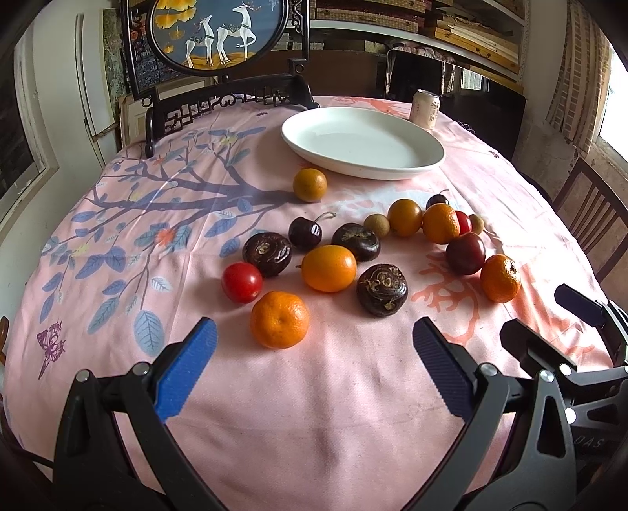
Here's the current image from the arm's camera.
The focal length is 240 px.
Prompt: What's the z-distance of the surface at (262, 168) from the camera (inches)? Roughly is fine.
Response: About 12 inches from the camera.

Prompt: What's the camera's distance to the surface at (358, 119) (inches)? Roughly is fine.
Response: About 16 inches from the camera.

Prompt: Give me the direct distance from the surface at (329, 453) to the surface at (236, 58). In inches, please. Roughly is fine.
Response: Looks like 24 inches.

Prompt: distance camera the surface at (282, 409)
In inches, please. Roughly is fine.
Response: About 5 inches from the camera.

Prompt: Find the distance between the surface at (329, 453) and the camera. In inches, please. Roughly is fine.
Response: It's 4 inches away.

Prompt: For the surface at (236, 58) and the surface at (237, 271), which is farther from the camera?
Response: The surface at (236, 58), it's more distant.

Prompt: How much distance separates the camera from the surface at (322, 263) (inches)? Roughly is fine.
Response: 7 inches or so.

